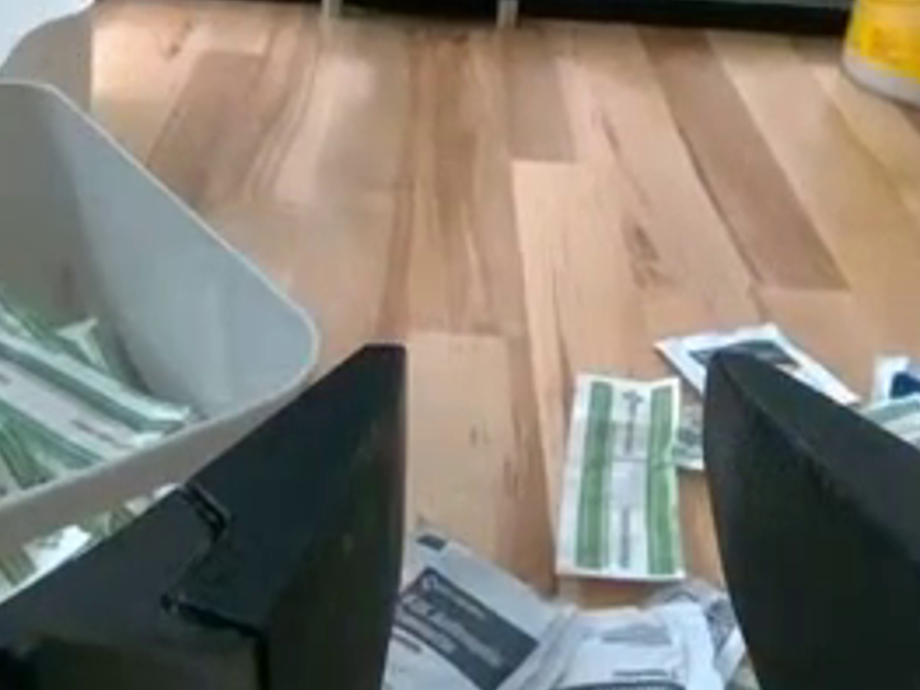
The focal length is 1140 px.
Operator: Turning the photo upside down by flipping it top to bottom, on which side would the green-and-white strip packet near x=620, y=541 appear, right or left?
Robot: right
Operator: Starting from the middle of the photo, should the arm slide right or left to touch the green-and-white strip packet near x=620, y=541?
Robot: right
